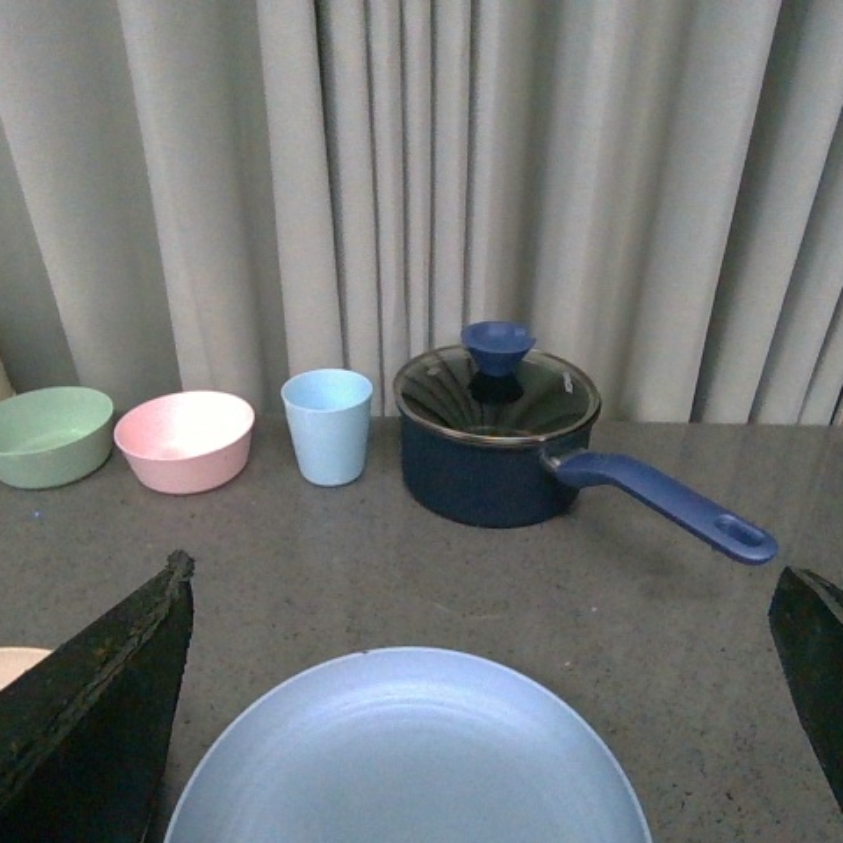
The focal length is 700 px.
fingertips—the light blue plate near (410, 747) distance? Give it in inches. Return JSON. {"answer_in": 12}
